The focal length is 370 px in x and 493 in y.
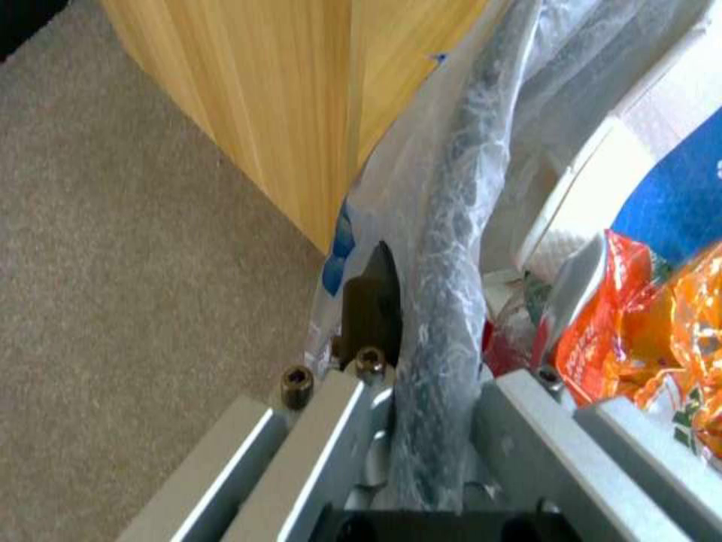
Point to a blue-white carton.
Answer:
[677, 181]

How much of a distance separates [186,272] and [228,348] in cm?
8.8

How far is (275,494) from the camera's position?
0.07 metres

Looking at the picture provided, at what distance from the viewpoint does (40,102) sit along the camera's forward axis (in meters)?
0.47

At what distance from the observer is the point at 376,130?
0.39 meters

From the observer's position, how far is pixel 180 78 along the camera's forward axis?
1.363 ft

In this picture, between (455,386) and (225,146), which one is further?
(225,146)

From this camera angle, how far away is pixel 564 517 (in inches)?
2.70

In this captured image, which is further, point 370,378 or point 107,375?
point 107,375

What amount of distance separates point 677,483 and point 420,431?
50 millimetres

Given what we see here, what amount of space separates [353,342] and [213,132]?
0.41 m

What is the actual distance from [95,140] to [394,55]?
1.265 ft

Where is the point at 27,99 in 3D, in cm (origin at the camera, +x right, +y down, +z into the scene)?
(-43.2, -17.0, 47.0)

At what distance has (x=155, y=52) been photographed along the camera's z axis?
42.5 centimetres

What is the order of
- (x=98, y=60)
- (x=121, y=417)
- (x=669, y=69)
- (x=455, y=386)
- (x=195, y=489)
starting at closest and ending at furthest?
1. (x=195, y=489)
2. (x=455, y=386)
3. (x=669, y=69)
4. (x=121, y=417)
5. (x=98, y=60)

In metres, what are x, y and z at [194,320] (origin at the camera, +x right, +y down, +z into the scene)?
(-0.189, 0.039, 0.414)

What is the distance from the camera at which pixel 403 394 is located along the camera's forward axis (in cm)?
9.5

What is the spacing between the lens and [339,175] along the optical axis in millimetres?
302
